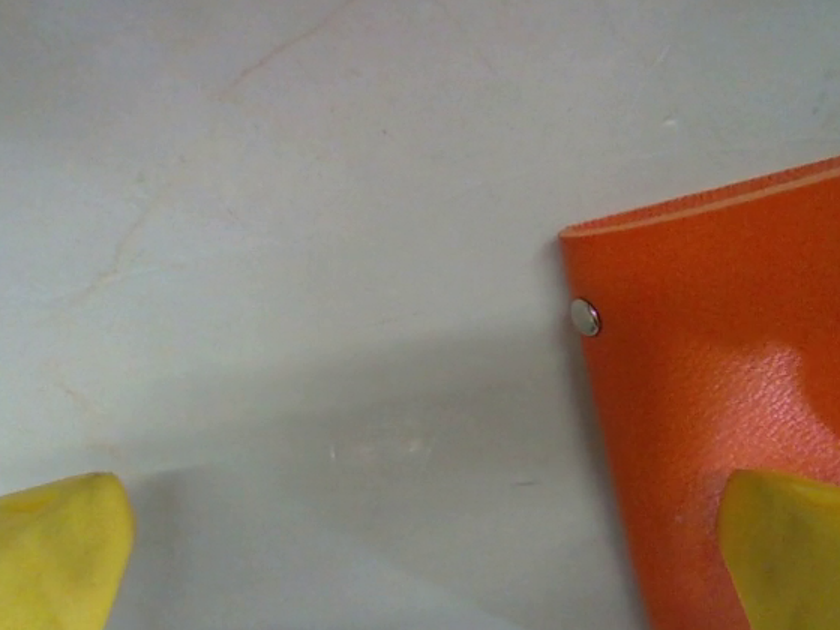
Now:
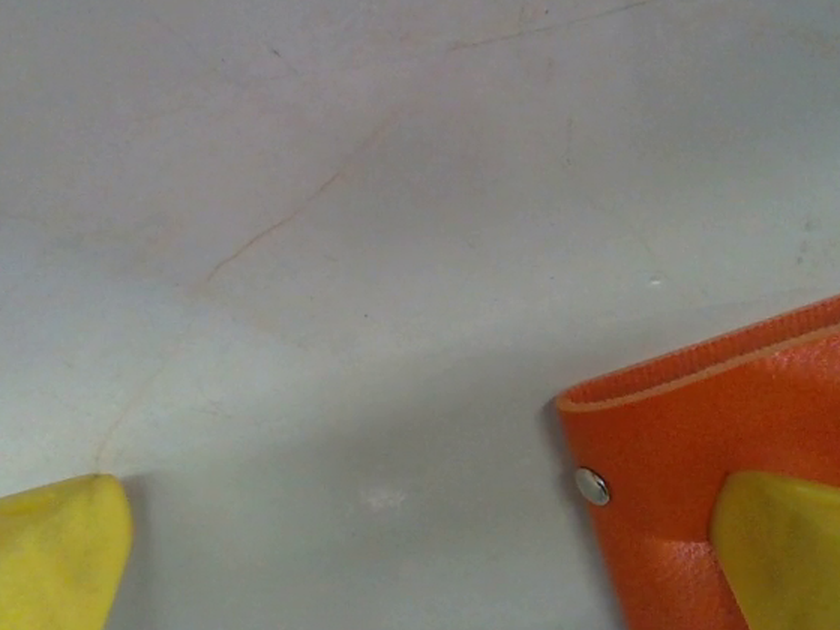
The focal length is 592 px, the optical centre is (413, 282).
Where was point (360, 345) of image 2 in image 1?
[377, 162]
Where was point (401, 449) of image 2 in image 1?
[408, 271]
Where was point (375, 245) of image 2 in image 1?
[399, 60]
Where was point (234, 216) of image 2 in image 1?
[264, 20]
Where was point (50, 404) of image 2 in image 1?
[73, 200]
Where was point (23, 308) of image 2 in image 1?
[52, 100]
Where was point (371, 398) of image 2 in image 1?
[383, 217]
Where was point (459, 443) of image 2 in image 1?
[465, 269]
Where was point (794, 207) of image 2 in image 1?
[816, 54]
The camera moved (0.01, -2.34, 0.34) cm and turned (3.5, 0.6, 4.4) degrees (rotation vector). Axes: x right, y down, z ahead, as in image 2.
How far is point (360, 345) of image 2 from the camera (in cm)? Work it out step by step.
Match in image 1: (377, 162)
Lens distortion: small
Without the rotation = (377, 162) rotated by (-3.5, -0.6, -4.4) degrees = (364, 202)
Disparity in y = 202 - 345 = -143 px
Pixels from centre = 202 - 282 = -80 px
Depth = (focal length * move down - pixels from centre * move ahead) / disparity = (592 * (-2.34) - (-80) * 0.34) / (-143) = (-1385.28 - (-27.2)) / (-143) = -1358.08 / (-143) = 9.5 cm
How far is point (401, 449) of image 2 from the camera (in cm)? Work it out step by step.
Match in image 1: (408, 271)
Lens distortion: small
Without the rotation = (408, 271) rotated by (-3.5, -0.6, -4.4) degrees = (402, 308)
Disparity in y = 308 - 449 = -141 px
Pixels from centre = 308 - 282 = 26 px
Depth = (focal length * move down - pixels from centre * move ahead) / disparity = (592 * (-2.34) - 26 * 0.34) / (-141) = (-1385.28 - 8.84) / (-141) = -1394.12 / (-141) = 9.9 cm
